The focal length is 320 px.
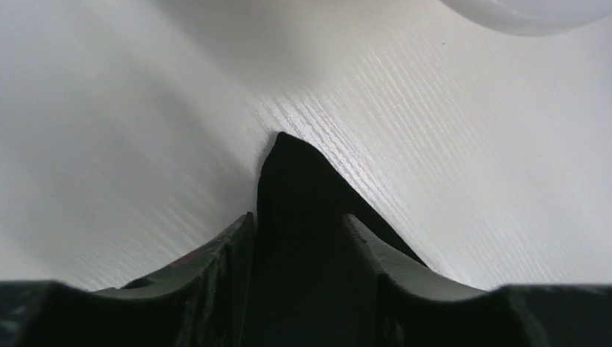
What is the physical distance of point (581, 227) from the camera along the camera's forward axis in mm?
213

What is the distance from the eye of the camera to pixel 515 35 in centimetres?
17.9

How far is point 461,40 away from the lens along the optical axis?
17.0 centimetres

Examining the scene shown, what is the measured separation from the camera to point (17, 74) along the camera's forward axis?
121mm

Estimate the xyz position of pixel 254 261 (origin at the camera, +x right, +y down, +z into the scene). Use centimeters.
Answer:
(-2.4, 4.1, 14.9)

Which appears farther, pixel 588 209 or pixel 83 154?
pixel 588 209

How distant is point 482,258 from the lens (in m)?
0.193

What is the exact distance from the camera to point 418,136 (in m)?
0.170

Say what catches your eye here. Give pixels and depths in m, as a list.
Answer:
- black cloth (287, 175): 0.152 m

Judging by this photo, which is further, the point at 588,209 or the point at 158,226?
the point at 588,209

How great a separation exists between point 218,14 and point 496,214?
18.7cm

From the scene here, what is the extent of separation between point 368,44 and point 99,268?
0.160m

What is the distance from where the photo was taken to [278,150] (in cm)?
15.0

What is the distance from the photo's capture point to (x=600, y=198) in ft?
0.702

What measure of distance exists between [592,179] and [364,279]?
0.209 m

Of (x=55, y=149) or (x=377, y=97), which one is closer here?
(x=55, y=149)

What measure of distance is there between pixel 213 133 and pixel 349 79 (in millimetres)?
69

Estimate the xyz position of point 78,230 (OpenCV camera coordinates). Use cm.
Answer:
(-9.5, 2.4, 13.3)
